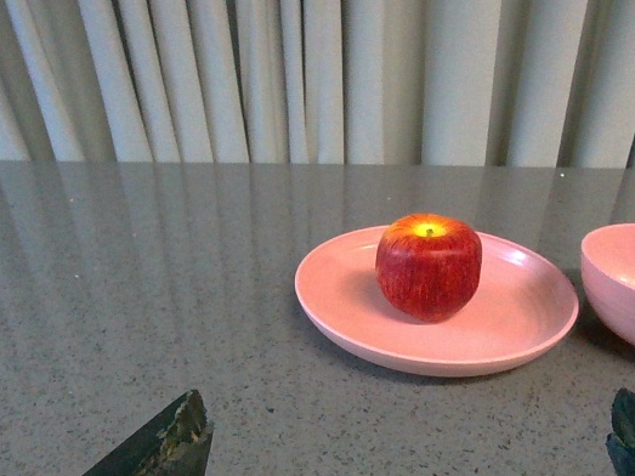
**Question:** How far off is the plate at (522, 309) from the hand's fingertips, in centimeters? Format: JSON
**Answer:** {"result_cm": 27.2}

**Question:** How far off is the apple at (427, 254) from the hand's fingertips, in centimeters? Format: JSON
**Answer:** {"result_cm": 20.6}

